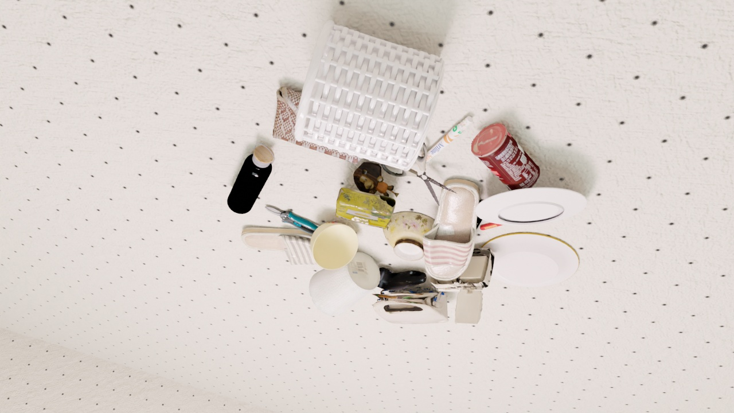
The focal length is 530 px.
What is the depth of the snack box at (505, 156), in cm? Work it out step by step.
Edges: (480, 131), (533, 185)
Actual size parallel to the image plane ≈ 13.7 cm
Size in the image = √((533 - 480)² + (185 - 131)²) = 76 px
Distance from the camera = focal length × actual size / size in the image = 530 × 13.7 / 76 = 95.5 cm
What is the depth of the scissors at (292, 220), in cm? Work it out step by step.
Edges: (265, 206), (317, 228)
Actual size parallel to the image plane ≈ 13.8 cm
Size in the image = √((317 - 265)² + (228 - 206)²) = 56 px
Distance from the camera = focal length × actual size / size in the image = 530 × 13.8 / 56 = 130.6 cm
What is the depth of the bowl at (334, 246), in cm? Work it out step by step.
Edges: (310, 246), (358, 246)
Actual size parallel to the image plane ≈ 11.6 cm
Size in the image = 358 - 310 = 48 px
Distance from the camera = focal length × actual size / size in the image = 530 × 11.6 / 48 = 128.1 cm
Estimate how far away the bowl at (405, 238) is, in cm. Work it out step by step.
Edges: (415, 211), (400, 258)
Actual size parallel to the image plane ≈ 11.3 cm
Size in the image = √((415 - 400)² + (258 - 211)²) = 49 px
Distance from the camera = focal length × actual size / size in the image = 530 × 11.3 / 49 = 122.2 cm
